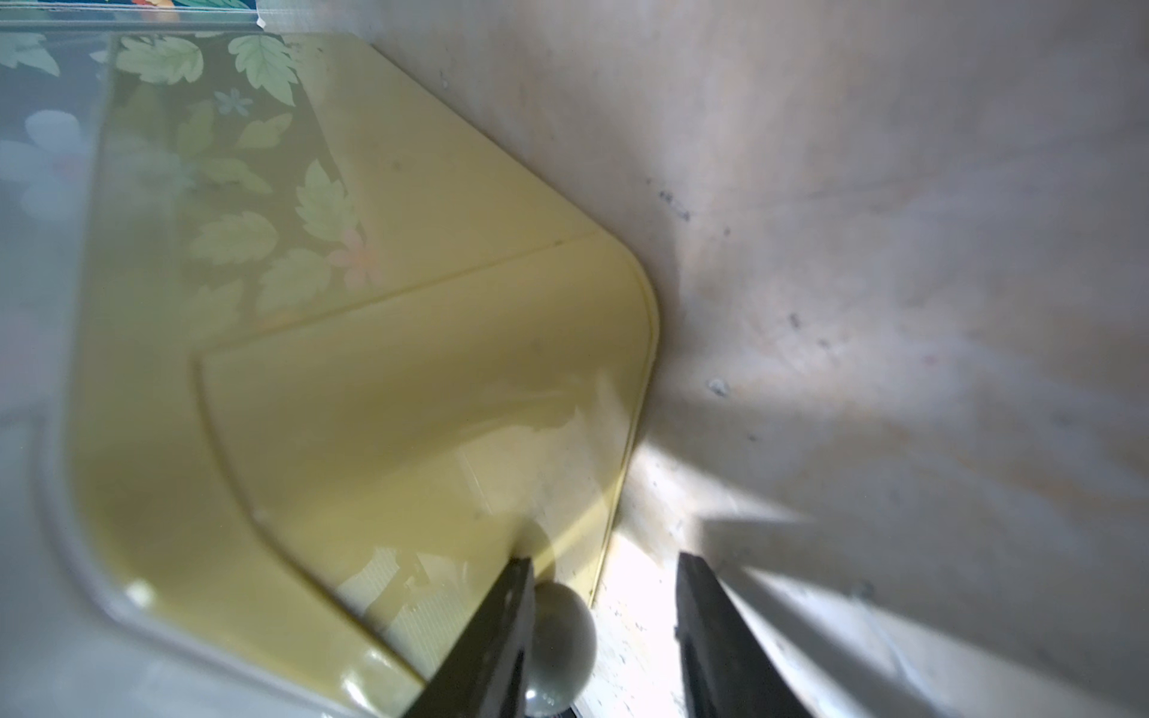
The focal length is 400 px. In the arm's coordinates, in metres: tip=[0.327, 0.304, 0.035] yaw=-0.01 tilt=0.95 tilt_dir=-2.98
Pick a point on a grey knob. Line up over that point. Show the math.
Grey knob: at (563, 635)
Spot straight below the gripper: (667, 523)
Gap right in the image ≈ 0.000 m
Gap up in the image ≈ -0.013 m
Image right, in the arm's axes = (cos(yaw), sin(yaw)) = (cos(-0.01), sin(-0.01)) = (1.000, -0.010)
Image up, in the arm's axes = (-sin(yaw), cos(yaw)) = (0.010, 1.000)
Move = gap right × image right + gap up × image up = 0.000 × (1.000, -0.010) + (-0.013) × (0.010, 1.000) = (0.000, -0.013) m
Goal = tip + move = (0.327, 0.304) + (0.000, -0.013) = (0.327, 0.291) m
Length of the move = √(0.000² + (-0.013)²) = 0.013 m
Already lined up (within 0.02 m)? 0.013 < 0.02, so yes
